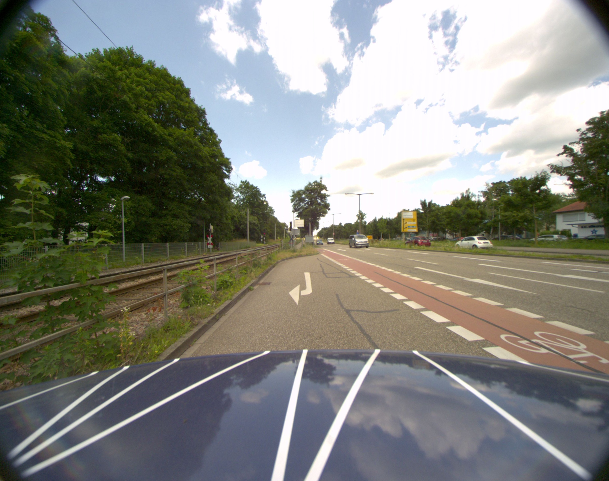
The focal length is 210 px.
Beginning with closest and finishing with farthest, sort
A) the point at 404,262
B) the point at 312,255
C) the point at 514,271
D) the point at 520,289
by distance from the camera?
the point at 520,289 → the point at 514,271 → the point at 404,262 → the point at 312,255

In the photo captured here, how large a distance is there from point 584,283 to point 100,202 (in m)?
24.8

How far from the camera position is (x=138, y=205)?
58.3ft

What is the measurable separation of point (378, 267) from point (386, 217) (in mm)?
56812

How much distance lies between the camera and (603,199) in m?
23.6

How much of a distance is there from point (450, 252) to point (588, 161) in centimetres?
2318

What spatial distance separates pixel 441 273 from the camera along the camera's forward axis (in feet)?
29.9

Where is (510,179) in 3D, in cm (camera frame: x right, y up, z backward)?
(5445, 1675, -5679)

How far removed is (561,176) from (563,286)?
3192 cm

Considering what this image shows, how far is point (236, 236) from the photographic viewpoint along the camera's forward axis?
181ft

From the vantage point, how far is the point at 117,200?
1613cm

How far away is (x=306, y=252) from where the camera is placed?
20307 millimetres

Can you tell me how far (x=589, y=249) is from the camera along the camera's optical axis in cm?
1842

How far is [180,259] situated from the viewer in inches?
694

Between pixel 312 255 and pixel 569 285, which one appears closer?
pixel 569 285

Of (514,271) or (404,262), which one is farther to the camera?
(404,262)

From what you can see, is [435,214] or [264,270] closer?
[264,270]

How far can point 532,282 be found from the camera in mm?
6892

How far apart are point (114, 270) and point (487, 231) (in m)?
76.1

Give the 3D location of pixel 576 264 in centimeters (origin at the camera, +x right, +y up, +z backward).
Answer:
(1249, -101, -986)

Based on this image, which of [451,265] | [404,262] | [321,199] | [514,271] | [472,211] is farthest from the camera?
[321,199]

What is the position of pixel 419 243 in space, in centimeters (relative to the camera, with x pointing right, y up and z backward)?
(1425, -8, -2672)

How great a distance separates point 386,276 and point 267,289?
15.8 feet
